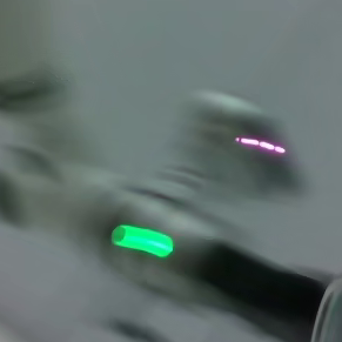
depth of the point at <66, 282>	73 cm
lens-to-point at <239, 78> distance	71 cm
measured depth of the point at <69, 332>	74 cm
